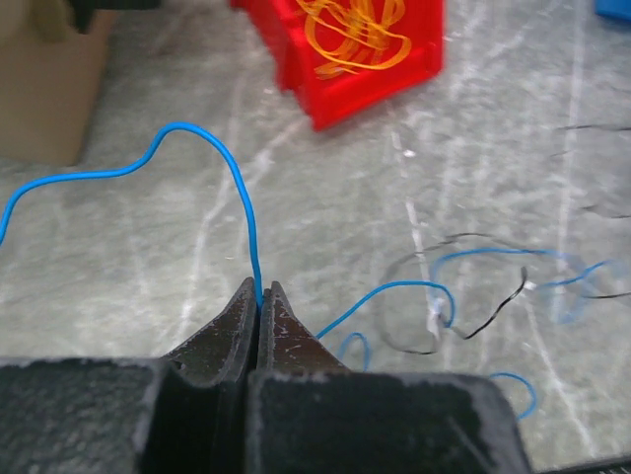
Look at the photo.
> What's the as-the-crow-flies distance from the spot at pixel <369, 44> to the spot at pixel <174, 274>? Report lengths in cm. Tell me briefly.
Estimated: 23.5 centimeters.
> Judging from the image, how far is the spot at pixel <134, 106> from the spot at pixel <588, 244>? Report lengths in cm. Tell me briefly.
38.9 centimeters
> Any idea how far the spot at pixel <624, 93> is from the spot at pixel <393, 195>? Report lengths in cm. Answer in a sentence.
That's roughly 25.0 centimeters.
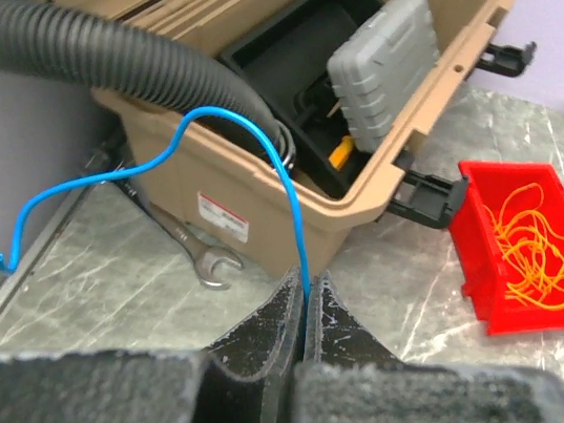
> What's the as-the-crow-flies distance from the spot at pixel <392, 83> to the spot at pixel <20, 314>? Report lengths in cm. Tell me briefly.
Estimated: 42.4 centimeters.
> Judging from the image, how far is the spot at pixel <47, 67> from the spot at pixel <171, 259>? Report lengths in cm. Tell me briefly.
21.8 centimeters
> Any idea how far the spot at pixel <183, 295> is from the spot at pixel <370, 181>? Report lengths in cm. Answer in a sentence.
That's roughly 22.5 centimeters.
